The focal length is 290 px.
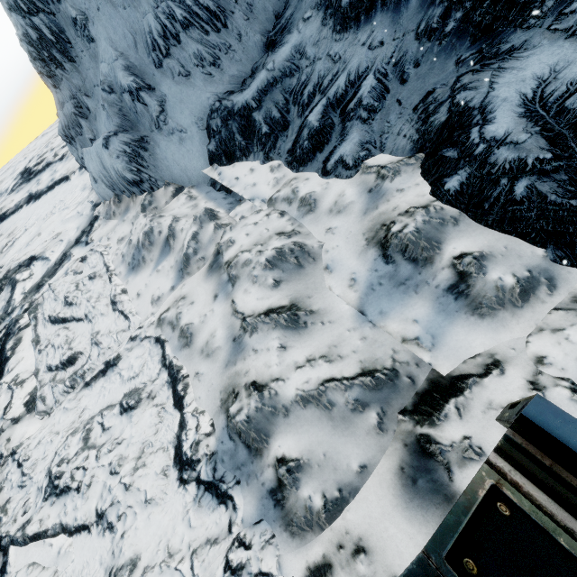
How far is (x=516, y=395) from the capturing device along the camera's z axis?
4.33 m

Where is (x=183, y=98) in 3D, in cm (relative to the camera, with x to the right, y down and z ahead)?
(-432, -780, 1186)

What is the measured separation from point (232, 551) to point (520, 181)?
830 centimetres

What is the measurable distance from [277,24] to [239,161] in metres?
5.90

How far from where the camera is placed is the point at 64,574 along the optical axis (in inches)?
249

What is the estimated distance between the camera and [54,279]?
13.1m

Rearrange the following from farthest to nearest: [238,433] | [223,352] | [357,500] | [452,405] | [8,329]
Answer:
[8,329]
[223,352]
[238,433]
[357,500]
[452,405]

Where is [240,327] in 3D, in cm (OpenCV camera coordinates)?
(-118, 96, 706)

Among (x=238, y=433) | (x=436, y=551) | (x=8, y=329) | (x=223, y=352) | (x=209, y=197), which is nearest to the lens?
(x=436, y=551)

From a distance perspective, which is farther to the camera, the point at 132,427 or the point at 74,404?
the point at 74,404

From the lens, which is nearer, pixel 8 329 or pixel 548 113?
pixel 548 113

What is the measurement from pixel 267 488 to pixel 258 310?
3.56 m

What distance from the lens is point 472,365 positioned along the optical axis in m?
4.90

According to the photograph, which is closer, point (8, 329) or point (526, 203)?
point (526, 203)

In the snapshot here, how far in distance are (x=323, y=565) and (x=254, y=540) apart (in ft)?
4.19

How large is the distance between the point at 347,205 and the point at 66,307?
1145cm

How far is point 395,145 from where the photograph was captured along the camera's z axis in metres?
7.32

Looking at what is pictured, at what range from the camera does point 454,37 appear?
6641 millimetres

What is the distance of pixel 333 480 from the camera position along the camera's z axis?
4.96 meters

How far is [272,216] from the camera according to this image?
8.59 meters

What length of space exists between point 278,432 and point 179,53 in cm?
1427

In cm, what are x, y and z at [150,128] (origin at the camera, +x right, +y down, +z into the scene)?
(-591, -683, 1232)

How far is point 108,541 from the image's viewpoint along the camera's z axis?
630cm
